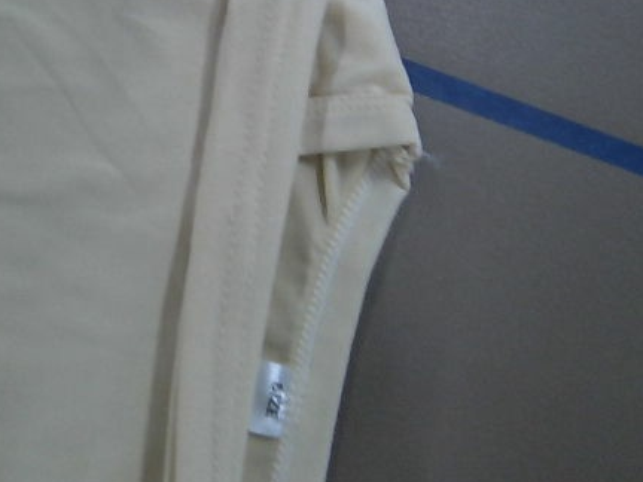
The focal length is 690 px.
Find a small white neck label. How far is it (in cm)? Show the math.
Position in the image: (277, 397)
Opposite edges: (265, 436), (278, 363)
Span in the image = sqrt((278 - 265)^2 + (436 - 363)^2) = 74 px
Real span ≈ 2.2 cm
Distance from the camera = focal length * real span / span in the image = 690 * 2.2 / 74 = 20.5 cm
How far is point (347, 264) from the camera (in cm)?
21.5
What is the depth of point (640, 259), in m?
0.23
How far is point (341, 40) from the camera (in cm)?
22.4
